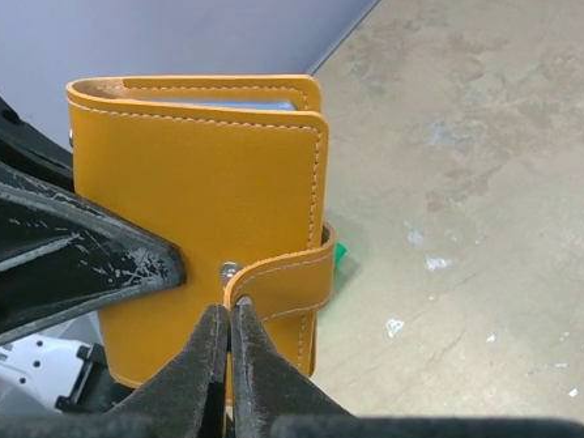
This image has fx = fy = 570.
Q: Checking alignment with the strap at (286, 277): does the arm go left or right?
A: Right
